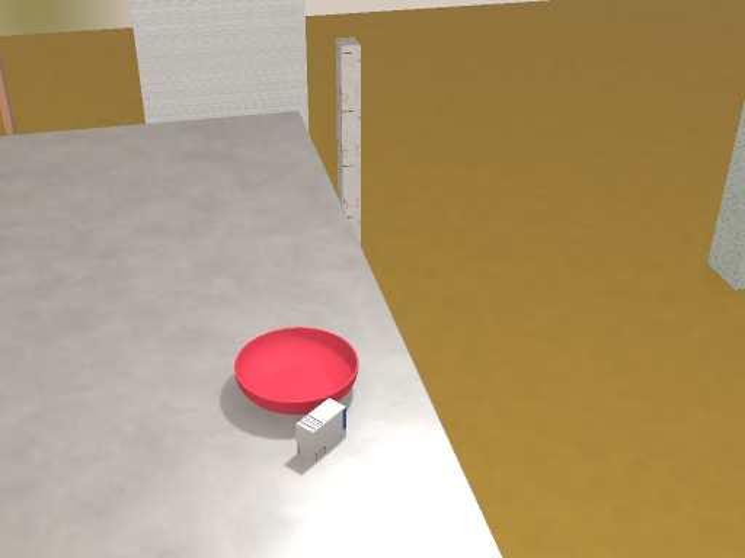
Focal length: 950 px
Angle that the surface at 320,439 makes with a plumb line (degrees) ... 0
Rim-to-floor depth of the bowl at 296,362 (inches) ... 1.6
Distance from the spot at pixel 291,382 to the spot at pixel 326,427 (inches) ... 5.4
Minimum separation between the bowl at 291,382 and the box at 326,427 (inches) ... 0.2
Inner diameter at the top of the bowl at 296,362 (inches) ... 5.8
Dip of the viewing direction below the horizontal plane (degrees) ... 32
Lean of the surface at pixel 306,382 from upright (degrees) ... 90
